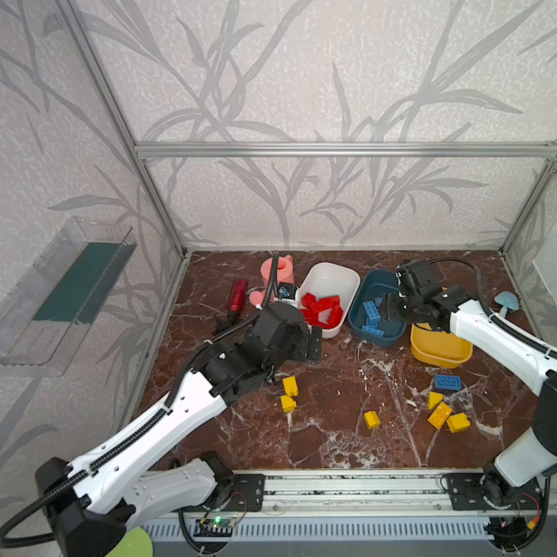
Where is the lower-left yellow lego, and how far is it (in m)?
(288, 405), 0.854 m
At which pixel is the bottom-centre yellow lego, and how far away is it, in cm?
(372, 421), 82.8 cm
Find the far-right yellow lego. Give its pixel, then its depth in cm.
(457, 422), 83.0 cm
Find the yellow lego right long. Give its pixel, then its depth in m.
(442, 412), 0.855 m
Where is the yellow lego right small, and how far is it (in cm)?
(435, 398), 86.4 cm
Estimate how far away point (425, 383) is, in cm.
91.6
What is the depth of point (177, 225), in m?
1.180
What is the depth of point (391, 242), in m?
1.261
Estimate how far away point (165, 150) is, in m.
0.954
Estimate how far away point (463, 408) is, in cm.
87.4
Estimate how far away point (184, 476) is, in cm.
58.6
